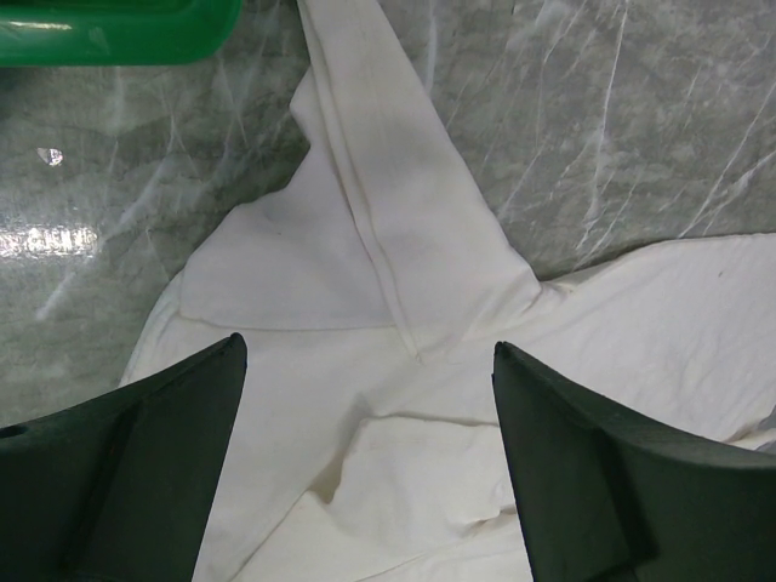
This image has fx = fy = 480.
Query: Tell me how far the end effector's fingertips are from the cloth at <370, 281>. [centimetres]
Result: 9.9
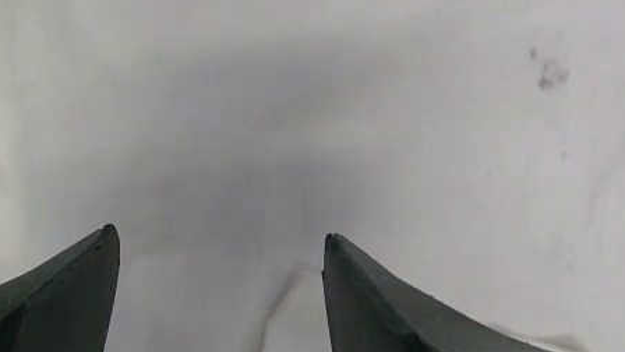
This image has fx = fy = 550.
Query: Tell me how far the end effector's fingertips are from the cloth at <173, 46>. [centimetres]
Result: 8.1
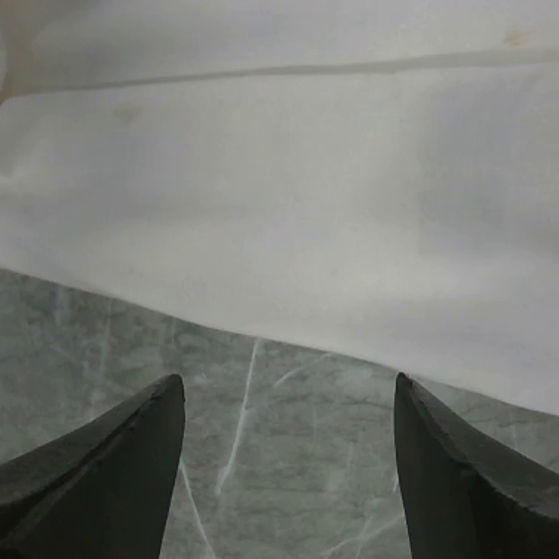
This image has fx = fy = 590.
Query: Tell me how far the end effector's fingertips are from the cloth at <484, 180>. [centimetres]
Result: 10.7
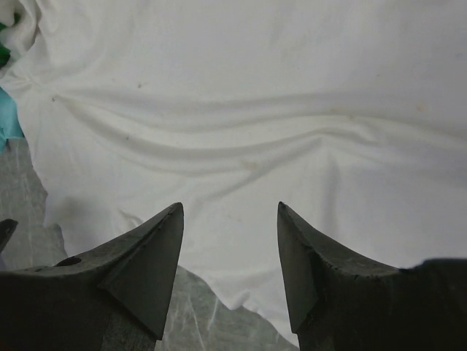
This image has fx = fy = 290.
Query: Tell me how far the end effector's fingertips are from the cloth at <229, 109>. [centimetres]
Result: 12.8
